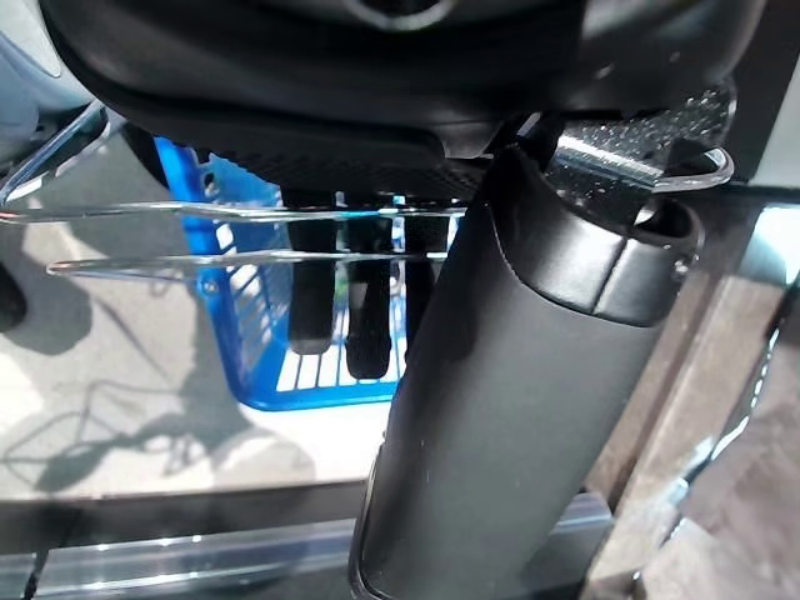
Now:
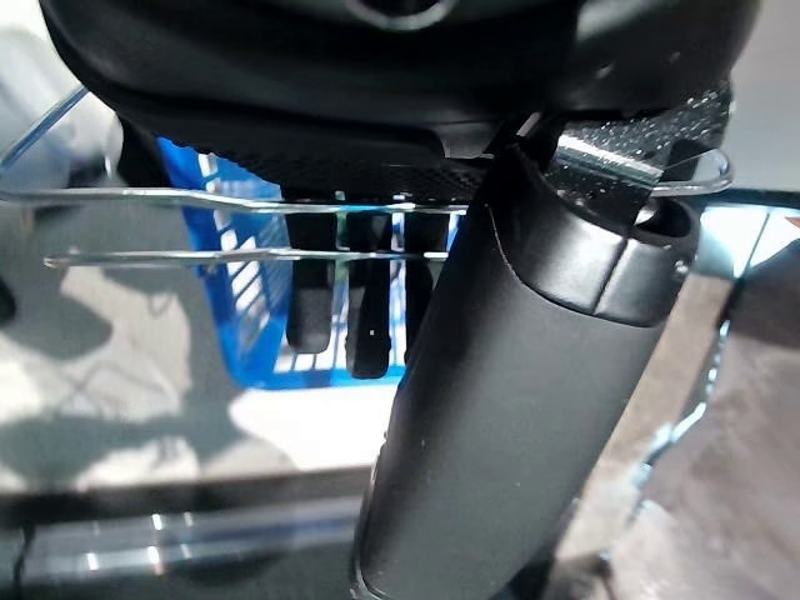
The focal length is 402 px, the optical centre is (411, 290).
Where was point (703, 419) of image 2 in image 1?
[744, 434]
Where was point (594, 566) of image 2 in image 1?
[625, 587]
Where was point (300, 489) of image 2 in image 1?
[321, 506]
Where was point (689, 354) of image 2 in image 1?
[735, 365]
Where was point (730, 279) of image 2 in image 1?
[782, 286]
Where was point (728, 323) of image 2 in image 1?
[777, 332]
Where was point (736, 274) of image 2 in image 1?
[788, 281]
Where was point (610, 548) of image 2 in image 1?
[643, 568]
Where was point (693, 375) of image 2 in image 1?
[738, 388]
